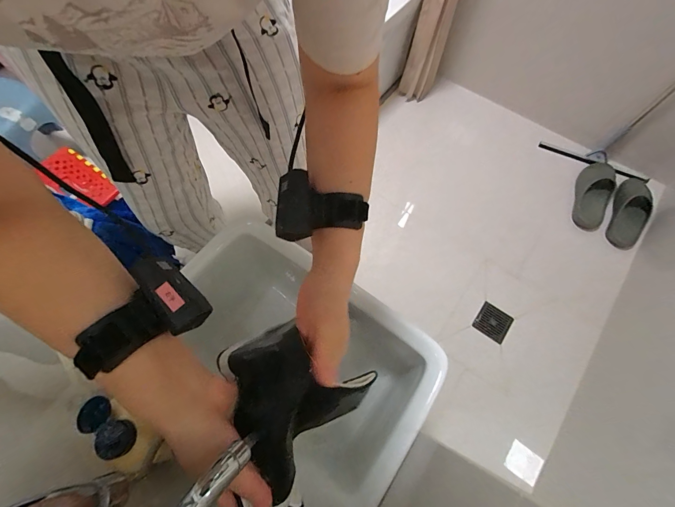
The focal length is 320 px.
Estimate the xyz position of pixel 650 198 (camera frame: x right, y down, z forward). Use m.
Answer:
(1.018, -0.179, 1.039)

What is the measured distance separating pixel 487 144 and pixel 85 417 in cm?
131.4

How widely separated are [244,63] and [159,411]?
0.415 m

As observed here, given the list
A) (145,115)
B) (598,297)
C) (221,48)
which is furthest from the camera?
(598,297)

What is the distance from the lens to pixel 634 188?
106.7 centimetres

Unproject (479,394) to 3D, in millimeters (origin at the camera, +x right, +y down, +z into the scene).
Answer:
(404, 399, 905)

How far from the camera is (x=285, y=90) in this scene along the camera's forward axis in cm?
50.6

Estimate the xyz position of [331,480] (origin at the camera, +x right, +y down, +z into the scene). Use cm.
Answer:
(-0.9, 33.6, 47.3)

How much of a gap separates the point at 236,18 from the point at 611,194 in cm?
129.2

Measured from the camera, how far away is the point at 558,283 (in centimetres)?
101.6

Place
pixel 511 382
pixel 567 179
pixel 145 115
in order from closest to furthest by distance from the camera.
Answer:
1. pixel 145 115
2. pixel 511 382
3. pixel 567 179

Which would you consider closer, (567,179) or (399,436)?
(399,436)

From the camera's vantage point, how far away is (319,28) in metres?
0.257

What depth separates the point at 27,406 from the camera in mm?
672

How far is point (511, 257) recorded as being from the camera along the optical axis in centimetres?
106.6

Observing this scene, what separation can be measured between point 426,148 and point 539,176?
0.426 meters

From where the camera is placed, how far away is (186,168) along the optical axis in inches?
22.83

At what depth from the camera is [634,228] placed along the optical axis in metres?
1.033

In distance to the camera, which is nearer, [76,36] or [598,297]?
[76,36]

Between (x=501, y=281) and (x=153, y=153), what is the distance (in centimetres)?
100.5

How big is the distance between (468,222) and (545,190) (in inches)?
12.07

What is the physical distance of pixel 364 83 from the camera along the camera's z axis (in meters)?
0.303
